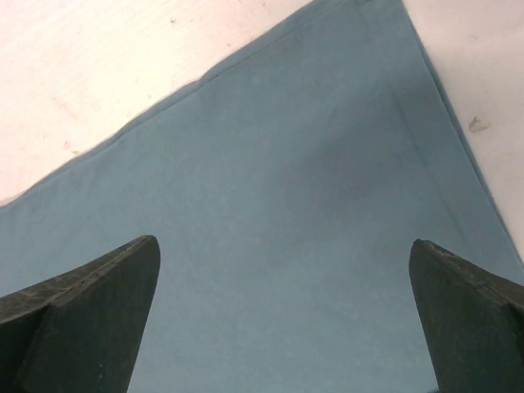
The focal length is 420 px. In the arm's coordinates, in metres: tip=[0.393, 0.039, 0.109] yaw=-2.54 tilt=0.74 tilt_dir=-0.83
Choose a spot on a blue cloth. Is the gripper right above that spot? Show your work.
Blue cloth: at (293, 168)
Where the gripper would land: (307, 201)
Offset right in the picture ≈ -0.009 m
Offset up in the picture ≈ 0.021 m
Picture right, in the arm's axes = (cos(yaw), sin(yaw)) = (cos(-2.54), sin(-2.54)) = (-0.824, -0.566)
Picture up, in the arm's axes = (-sin(yaw), cos(yaw)) = (0.566, -0.824)
Move = offset right × picture right + offset up × picture up = -0.009 × (-0.824, -0.566) + 0.021 × (0.566, -0.824) = (0.019, -0.012) m
Goal = tip + move = (0.393, 0.039) + (0.019, -0.012) = (0.412, 0.027) m
Length of the move = √(0.019² + (-0.012)²) = 0.022 m
Lined up (within 0.02 m)? 0.022 ≥ 0.02, so no
